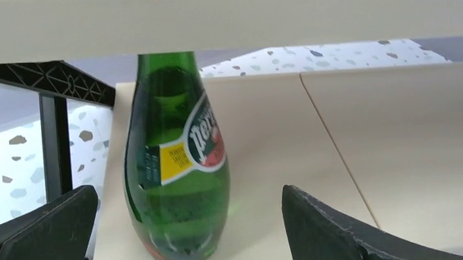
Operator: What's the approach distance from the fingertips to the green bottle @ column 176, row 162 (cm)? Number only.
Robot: 1.8
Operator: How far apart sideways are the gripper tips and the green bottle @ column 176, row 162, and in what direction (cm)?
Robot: 0.6 left
